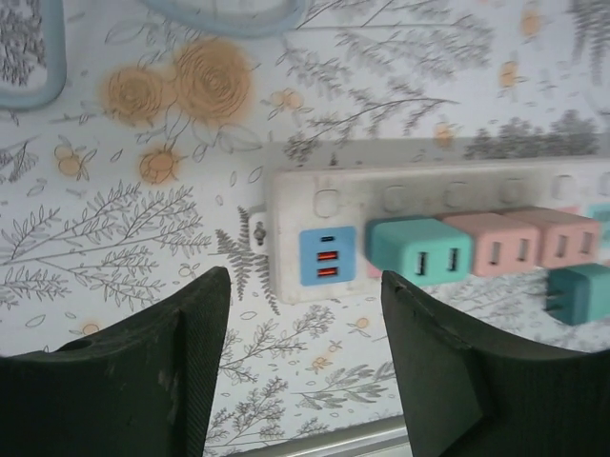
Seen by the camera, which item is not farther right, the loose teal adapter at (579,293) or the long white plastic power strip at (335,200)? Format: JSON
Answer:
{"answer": "the long white plastic power strip"}
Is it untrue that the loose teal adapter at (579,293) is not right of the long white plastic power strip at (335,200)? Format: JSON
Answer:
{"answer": "yes"}
